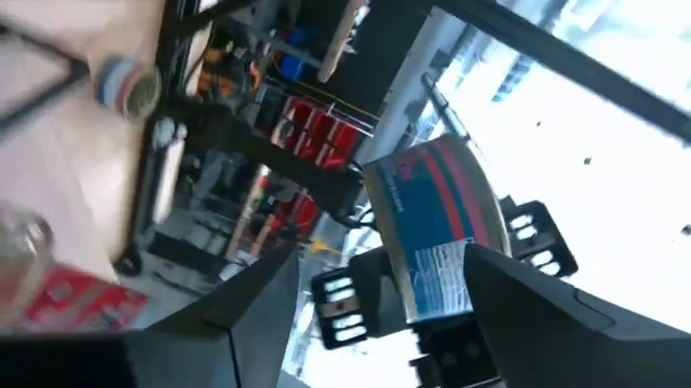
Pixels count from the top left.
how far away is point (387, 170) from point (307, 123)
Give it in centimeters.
384.8
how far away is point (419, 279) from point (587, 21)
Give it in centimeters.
369.2
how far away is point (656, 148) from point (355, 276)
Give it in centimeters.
288.9
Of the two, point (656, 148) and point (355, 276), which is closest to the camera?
point (355, 276)
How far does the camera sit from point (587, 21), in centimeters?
287.3
